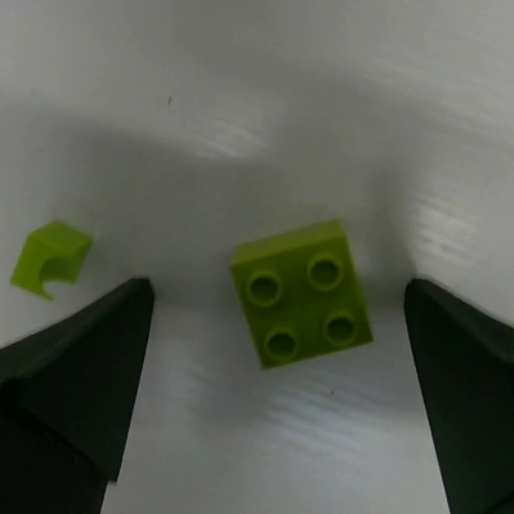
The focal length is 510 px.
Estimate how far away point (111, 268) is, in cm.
15.2
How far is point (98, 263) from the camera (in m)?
0.152
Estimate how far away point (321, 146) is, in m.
0.145
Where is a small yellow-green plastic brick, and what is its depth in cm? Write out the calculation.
Position in the image: (295, 278)
Opposite edges: (283, 234), (317, 355)
Size in the image = √((317 - 283)² + (355 - 234)²) = 126 px
Real size ≈ 3.4 cm
Distance = focal length · real size / size in the image = 510 · 3.4 / 126 = 13.8 cm
